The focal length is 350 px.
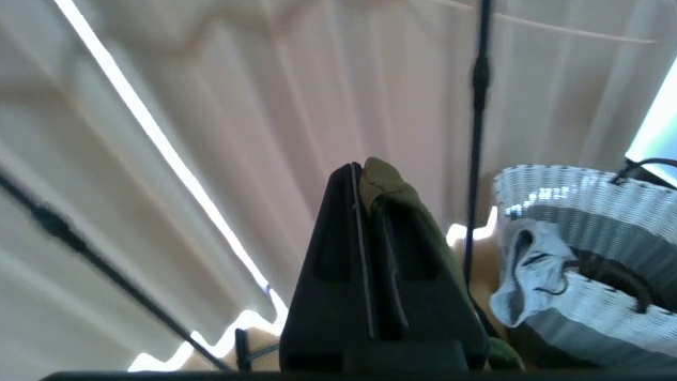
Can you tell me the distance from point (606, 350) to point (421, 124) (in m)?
0.630

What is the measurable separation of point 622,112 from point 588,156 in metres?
0.167

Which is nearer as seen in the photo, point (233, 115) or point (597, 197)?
point (233, 115)

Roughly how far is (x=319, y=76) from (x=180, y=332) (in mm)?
637

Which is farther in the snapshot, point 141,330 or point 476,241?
point 476,241

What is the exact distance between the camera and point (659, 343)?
619 mm

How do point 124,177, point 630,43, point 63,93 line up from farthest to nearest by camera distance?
1. point 630,43
2. point 124,177
3. point 63,93

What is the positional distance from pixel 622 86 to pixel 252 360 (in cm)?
141.5

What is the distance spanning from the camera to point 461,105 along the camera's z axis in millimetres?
871

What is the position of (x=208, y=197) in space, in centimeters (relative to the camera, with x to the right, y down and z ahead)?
(-29.4, 1.4, 77.7)

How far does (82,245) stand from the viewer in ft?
1.791

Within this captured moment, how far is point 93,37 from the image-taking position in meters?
0.506

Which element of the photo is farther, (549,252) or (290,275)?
(290,275)

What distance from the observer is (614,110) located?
1079 mm

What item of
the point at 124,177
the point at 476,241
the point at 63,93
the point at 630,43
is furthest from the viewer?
the point at 476,241

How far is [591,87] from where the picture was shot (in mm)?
976

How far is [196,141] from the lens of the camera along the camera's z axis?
0.687 meters

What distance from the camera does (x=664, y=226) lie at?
801 millimetres

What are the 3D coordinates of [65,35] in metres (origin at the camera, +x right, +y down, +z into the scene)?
(-0.399, -0.226, 0.498)

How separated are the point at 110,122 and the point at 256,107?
0.260 meters

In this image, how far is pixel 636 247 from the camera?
86.8cm

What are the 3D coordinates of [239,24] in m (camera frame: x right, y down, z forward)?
(-0.169, -0.282, 0.583)

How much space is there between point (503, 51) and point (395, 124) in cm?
29.5
